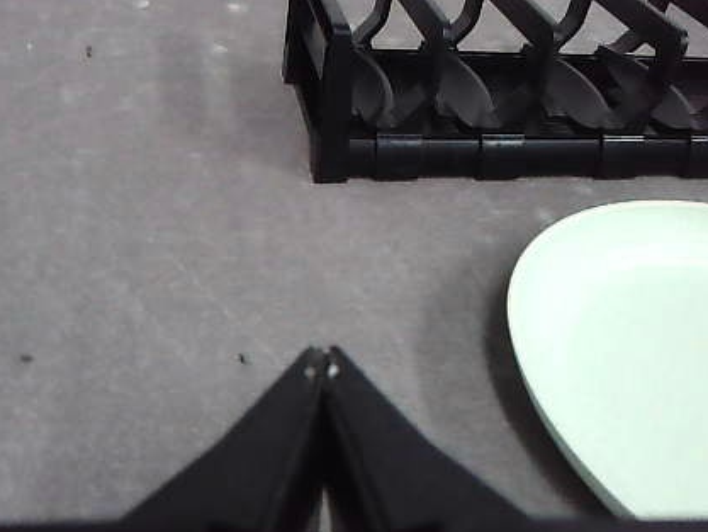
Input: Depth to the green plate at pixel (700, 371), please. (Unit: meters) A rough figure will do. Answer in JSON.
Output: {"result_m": 0.29}
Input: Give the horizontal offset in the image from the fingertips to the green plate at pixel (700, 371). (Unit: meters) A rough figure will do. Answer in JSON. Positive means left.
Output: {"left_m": -0.14}
